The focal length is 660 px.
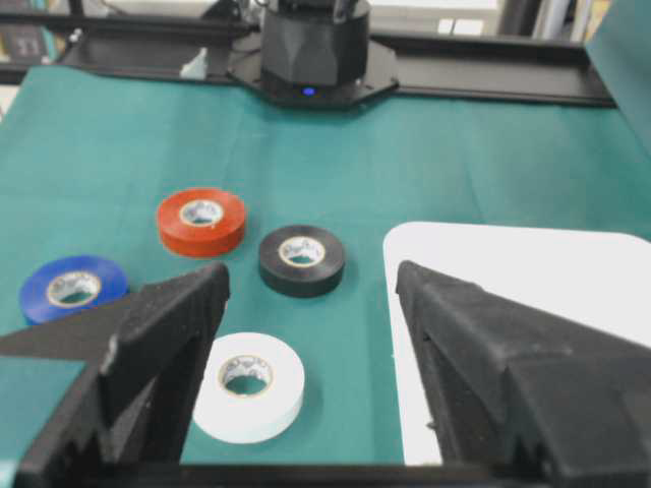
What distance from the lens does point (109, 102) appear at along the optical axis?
729 millimetres

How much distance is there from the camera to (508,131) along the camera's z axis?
73.8 centimetres

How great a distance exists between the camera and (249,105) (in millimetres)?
744

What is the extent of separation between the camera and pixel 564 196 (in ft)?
2.109

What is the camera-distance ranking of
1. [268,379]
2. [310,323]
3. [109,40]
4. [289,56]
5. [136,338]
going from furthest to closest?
[109,40]
[289,56]
[310,323]
[268,379]
[136,338]

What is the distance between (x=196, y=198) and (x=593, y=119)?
1.590 ft

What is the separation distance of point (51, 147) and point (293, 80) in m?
0.268

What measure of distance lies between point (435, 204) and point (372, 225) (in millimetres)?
72

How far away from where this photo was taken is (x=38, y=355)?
89 millimetres

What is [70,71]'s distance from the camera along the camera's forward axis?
2.556 ft

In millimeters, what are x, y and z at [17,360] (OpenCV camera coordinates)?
(-40, 14, 87)

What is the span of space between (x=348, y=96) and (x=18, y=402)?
691 mm

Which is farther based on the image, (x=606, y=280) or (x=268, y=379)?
(x=606, y=280)

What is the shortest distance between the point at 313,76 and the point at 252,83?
0.069 m

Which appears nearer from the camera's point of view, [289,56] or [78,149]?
[78,149]

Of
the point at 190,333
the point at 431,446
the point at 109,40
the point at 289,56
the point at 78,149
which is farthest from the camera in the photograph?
the point at 109,40

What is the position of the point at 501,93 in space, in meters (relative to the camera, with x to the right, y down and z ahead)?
(0.218, -0.195, 0.799)

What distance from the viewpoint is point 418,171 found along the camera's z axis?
2.170 feet

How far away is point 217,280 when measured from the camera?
15.5cm

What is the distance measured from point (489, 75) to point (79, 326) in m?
0.817

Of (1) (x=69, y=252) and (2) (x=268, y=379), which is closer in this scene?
(2) (x=268, y=379)

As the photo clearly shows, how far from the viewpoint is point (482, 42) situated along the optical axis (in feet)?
2.922

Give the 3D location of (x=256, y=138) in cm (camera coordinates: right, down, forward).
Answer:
(-6.7, -12.0, 68.8)
